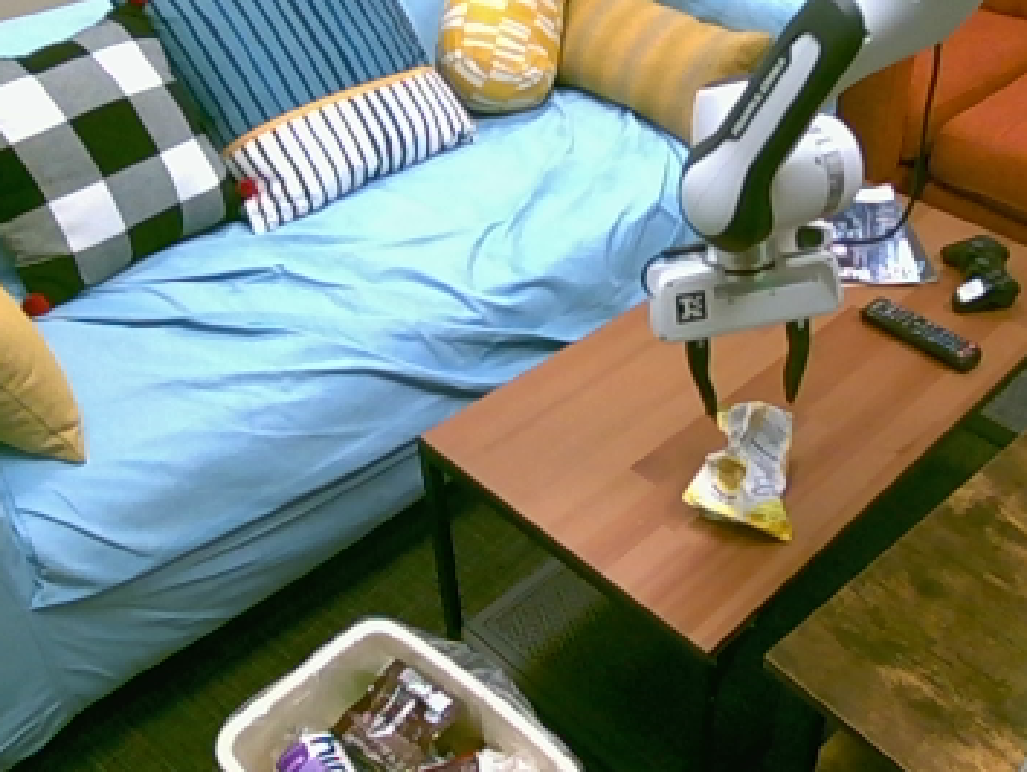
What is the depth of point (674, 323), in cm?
114.2
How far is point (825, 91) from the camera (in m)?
0.884
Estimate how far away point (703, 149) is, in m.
0.973
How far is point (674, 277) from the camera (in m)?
1.126
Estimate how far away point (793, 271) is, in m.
1.159
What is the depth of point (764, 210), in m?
0.965
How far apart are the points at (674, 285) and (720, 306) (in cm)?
5.5
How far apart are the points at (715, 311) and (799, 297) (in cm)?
9.0
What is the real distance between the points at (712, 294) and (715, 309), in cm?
1.5
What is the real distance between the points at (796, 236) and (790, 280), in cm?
5.5
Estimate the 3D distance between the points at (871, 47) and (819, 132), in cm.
16.5
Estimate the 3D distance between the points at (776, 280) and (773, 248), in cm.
5.1
